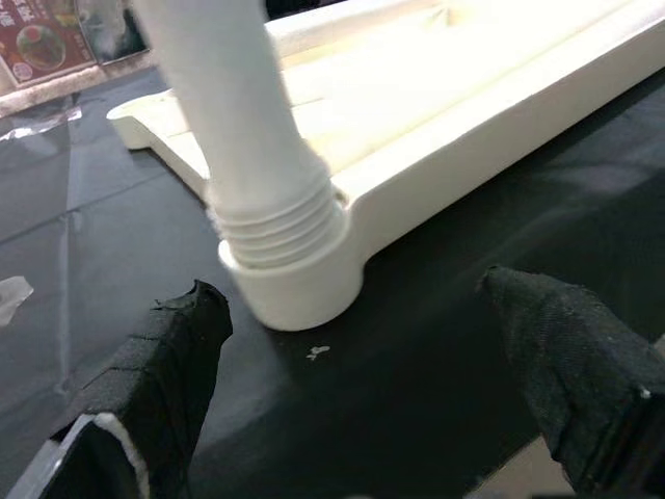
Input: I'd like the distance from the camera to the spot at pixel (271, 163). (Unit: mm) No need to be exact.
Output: 132 mm.
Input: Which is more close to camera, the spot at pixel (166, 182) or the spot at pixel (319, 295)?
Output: The spot at pixel (319, 295).
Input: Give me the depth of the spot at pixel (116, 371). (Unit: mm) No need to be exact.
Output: 65 mm.
